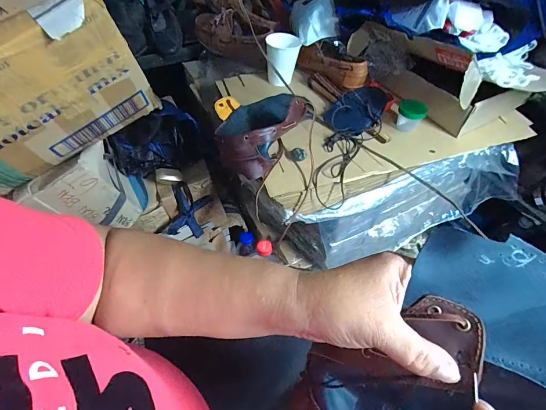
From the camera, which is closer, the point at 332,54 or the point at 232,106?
the point at 232,106

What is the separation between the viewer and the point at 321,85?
2.323 feet

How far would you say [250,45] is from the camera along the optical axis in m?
0.72

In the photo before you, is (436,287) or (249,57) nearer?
(436,287)

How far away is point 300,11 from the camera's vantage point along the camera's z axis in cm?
73.4

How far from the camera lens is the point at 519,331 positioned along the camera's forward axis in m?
0.22

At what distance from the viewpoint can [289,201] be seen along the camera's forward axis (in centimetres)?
53.9

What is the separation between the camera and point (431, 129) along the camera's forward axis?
2.088 ft

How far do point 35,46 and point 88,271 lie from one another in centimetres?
28.9

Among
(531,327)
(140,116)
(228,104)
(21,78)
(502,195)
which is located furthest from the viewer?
(502,195)

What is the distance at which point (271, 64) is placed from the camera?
0.67 meters

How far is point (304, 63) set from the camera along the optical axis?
70.6cm

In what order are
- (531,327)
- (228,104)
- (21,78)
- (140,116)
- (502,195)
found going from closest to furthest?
1. (531,327)
2. (21,78)
3. (140,116)
4. (228,104)
5. (502,195)

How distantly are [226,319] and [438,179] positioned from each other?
53.2 centimetres

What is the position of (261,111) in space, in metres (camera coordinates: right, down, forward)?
(-0.024, -0.195, 0.685)

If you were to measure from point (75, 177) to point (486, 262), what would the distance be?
52.3 cm

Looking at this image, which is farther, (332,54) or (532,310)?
(332,54)

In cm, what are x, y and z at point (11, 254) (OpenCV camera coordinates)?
(-16.1, 3.1, 20.1)

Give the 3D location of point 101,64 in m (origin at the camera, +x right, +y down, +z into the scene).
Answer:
(-0.230, -0.188, 0.438)

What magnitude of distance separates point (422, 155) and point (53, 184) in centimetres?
60.3

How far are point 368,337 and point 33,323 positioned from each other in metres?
0.20

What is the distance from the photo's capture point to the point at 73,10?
0.37 metres

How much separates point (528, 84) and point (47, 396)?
0.70m
